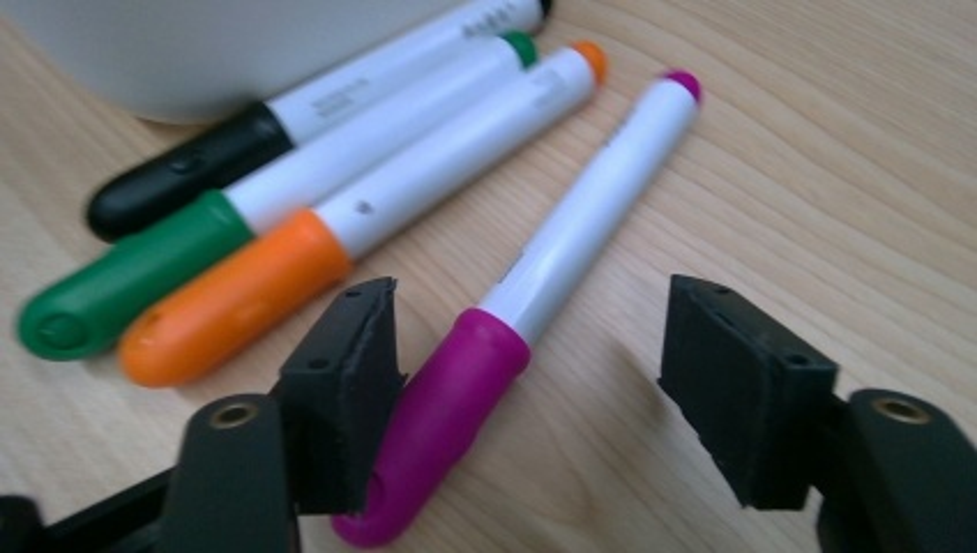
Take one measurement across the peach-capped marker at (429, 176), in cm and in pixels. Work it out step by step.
Real size ≈ 13.1 cm
Endpoints: (127, 373), (604, 63)
Apparent size = √((604 - 127)² + (373 - 63)²) = 569 px
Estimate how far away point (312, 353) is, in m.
0.066
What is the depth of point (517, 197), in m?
0.129
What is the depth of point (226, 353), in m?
0.101
